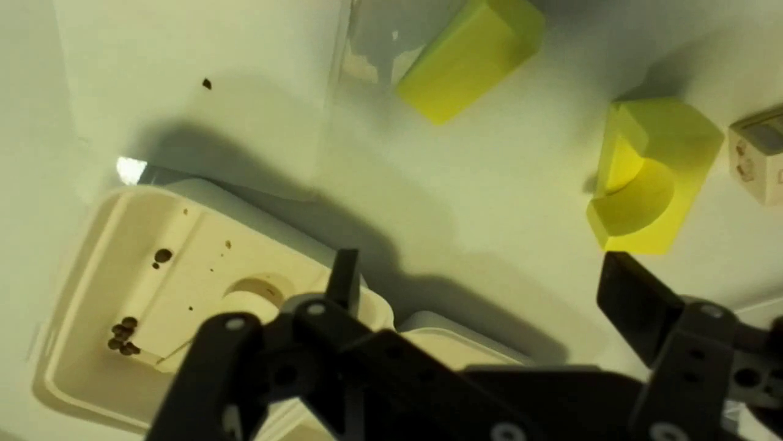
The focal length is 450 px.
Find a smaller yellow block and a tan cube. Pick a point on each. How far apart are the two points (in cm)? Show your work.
Smaller yellow block: pixel (468, 61), depth ≈ 18.0 cm
Tan cube: pixel (756, 162), depth ≈ 20.0 cm
Gap in the image plane ≈ 13.7 cm
Depth gap = 20.0 − 18.0 = 2.0 cm
Distance = √(gap in the image plane² + depth gap²) = √(13.7² + 2.0²) = 13.8 cm
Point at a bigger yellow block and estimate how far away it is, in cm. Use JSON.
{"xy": [660, 175], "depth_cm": 19.3}
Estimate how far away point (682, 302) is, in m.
0.125
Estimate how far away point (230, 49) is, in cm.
20.0
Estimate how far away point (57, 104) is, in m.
0.221
